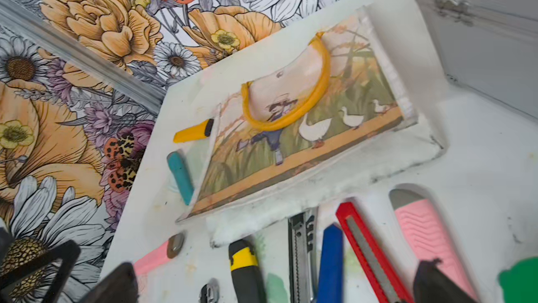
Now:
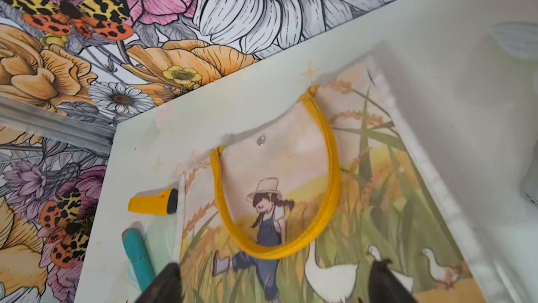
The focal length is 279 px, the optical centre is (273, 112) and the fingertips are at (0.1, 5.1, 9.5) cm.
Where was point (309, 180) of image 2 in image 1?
[310, 86]
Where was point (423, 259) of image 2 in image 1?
[372, 105]
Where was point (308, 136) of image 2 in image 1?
[312, 65]
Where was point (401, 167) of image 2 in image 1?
[369, 66]
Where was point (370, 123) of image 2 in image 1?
[355, 48]
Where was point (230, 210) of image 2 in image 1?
[253, 115]
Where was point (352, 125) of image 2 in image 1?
[344, 51]
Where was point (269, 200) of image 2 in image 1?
[281, 105]
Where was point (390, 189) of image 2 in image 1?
[360, 78]
